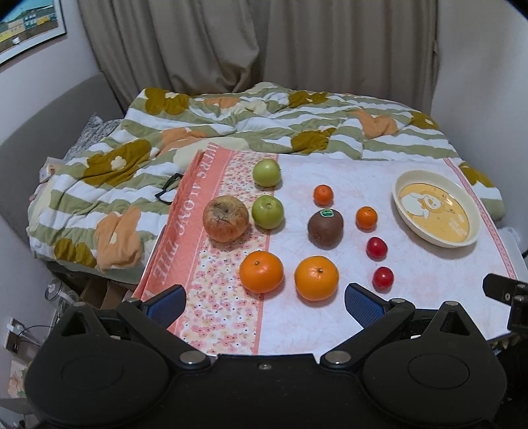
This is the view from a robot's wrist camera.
For the cream plate @ [435, 206] to end up at the kiwi, does it shift right or left?
Left
Is the 40 mm finger gap wide enough to fit the kiwi? Return a boolean.
False
